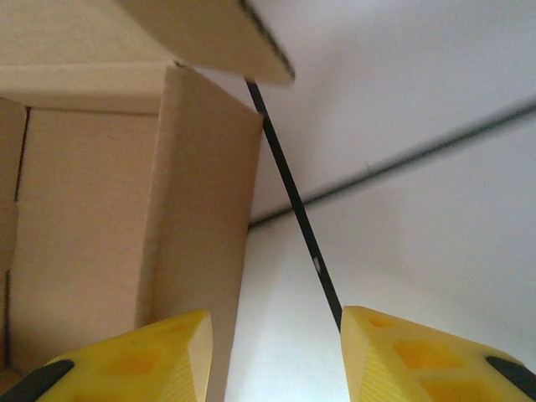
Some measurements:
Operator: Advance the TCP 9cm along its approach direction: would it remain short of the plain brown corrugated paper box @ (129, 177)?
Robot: No.
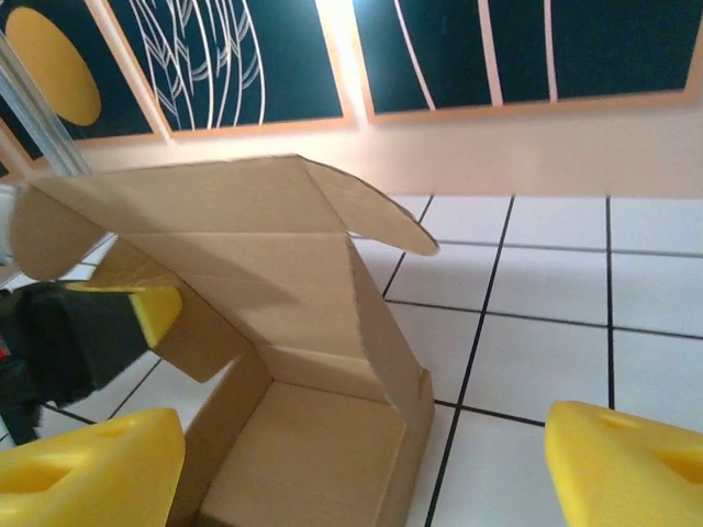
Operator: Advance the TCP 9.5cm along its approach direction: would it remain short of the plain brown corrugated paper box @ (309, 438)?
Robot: Yes.
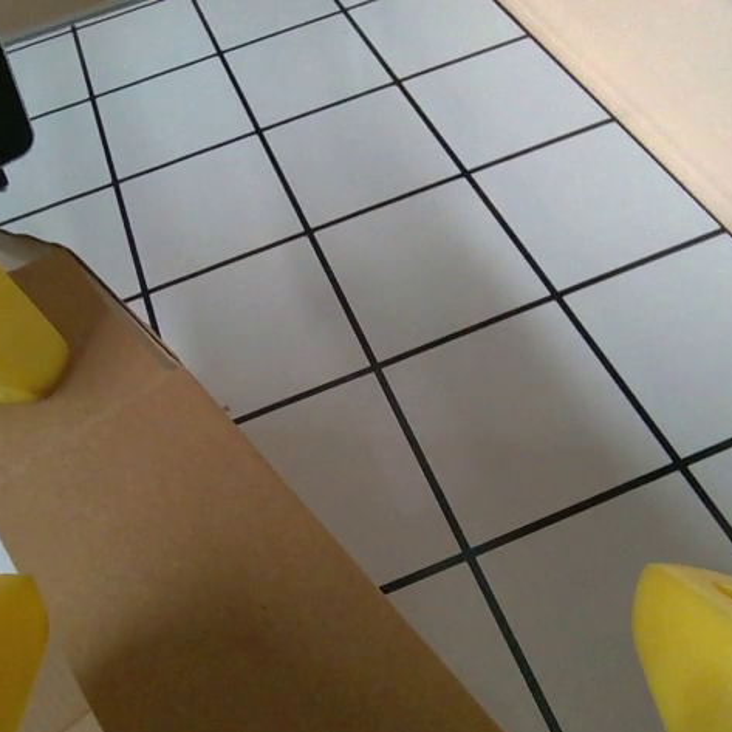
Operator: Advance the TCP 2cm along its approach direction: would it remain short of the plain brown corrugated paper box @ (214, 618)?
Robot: No.
